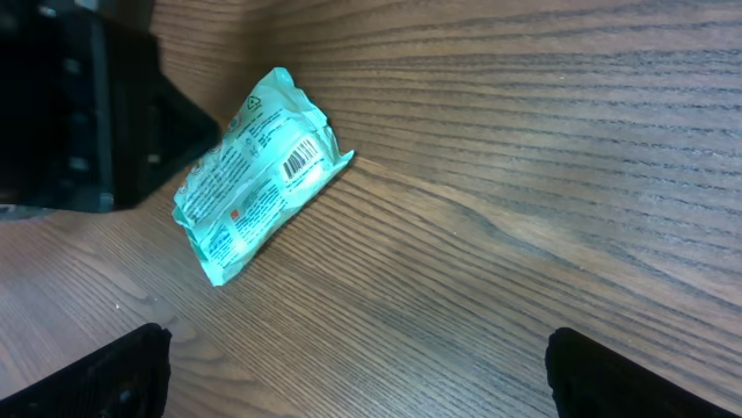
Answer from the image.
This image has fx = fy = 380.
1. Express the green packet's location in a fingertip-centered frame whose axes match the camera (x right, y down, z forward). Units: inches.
(-2.6, -2.1, 5.3)
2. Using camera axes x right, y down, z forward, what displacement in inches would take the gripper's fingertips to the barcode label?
(-1.4, -2.6, 4.7)
